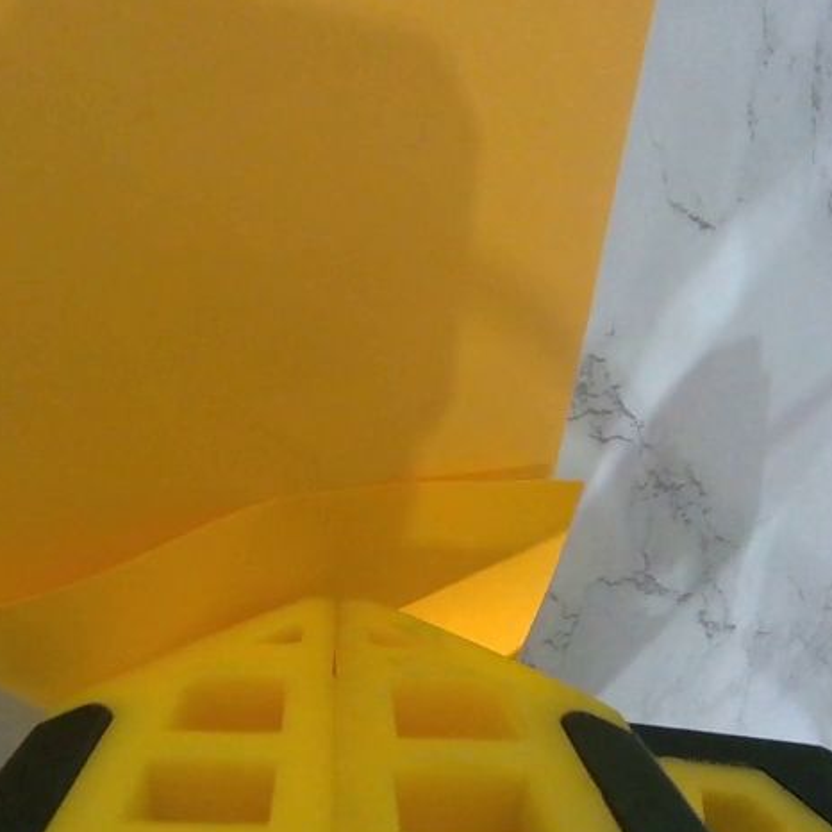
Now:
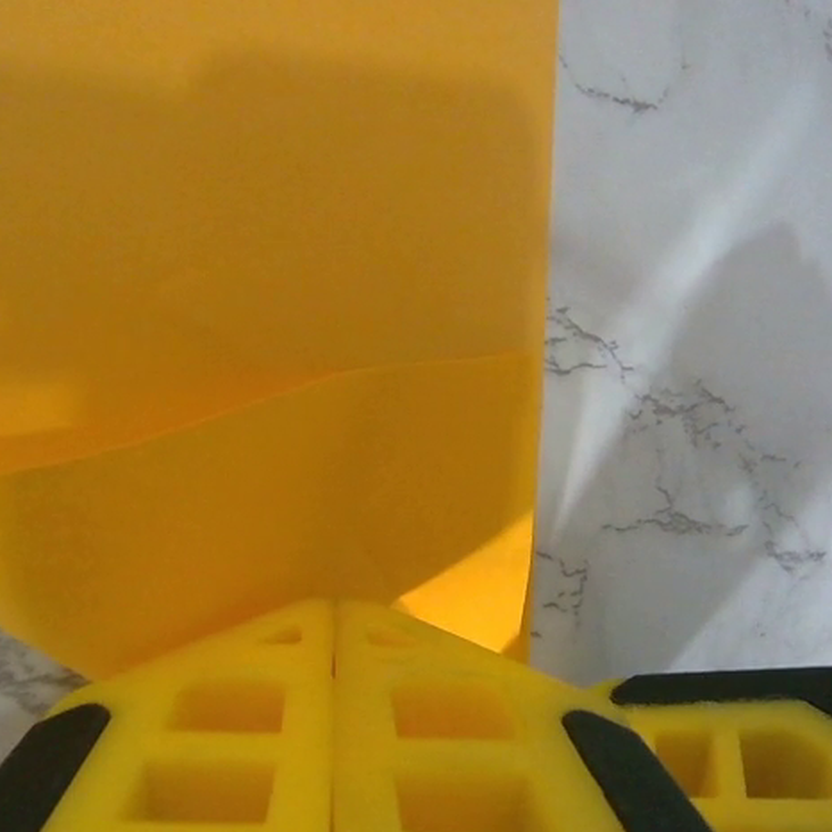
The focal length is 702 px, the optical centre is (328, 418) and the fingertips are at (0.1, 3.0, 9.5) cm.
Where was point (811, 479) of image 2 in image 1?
[740, 561]
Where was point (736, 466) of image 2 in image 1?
[696, 543]
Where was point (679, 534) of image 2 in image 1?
[647, 594]
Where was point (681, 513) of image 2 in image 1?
[652, 576]
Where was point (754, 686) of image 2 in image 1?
[719, 750]
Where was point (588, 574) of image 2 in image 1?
[579, 618]
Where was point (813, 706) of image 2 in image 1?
[772, 778]
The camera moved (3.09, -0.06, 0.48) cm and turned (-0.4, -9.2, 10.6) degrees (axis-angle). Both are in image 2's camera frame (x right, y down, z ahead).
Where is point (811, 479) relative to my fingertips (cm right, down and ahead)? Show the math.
In image 1: (740, 561)
Lens distortion: small
Without the rotation = (740, 561) rotated by (0.4, 9.2, -10.6) degrees = (930, 474)
Parallax in x = 930 − 811 = 119 px
Pixels from centre = 930 − 328 = 602 px
Depth = (focal length × move right − pixels from centre × move ahead) / parallax = (702 × 3.09 − 602 × 0.48) / 119 = (2169.18 − 288.96) / 119 = 1880.22 / 119 = 15.8 cm
Right of the camera = (x − centre x) × depth / focal length = (811 − 328) × 15.8 / 702 = 10.9 cm
Down from the camera = (y − centre y) × depth / focal length = (479 − 418) × 15.8 / 702 = 1.4 cm
From the fingertips = (right, down, depth) − fingertips = (10.9, 1.4, 15.8) − (0.1, 3.0, 9.5) = (10.8, -1.6, 6.3) cm
Between the fingers? no
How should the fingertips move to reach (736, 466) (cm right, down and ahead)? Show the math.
In image 1: (696, 543)
Lens distortion: small
Without the rotation = (696, 543) rotated by (0.4, 9.2, -10.6) degrees = (872, 463)
Parallax in x = 872 − 736 = 136 px
Pixels from centre = 872 − 328 = 544 px
Depth = (focal length × move right − pixels from centre × move ahead) / parallax = (702 × 3.09 − 544 × 0.48) / 136 = (2169.18 − 261.12) / 136 = 1908.06 / 136 = 14.0 cm
Right of the camera = (x − centre x) × depth / focal length = (736 − 328) × 14.0 / 702 = 8.1 cm
Down from the camera = (y − centre y) × depth / focal length = (466 − 418) × 14.0 / 702 = 1.0 cm
From the fingertips = (right, down, depth) − fingertips = (8.1, 1.0, 14.0) − (0.1, 3.0, 9.5) = (8.0, -2.0, 4.5) cm
Between the fingers? no
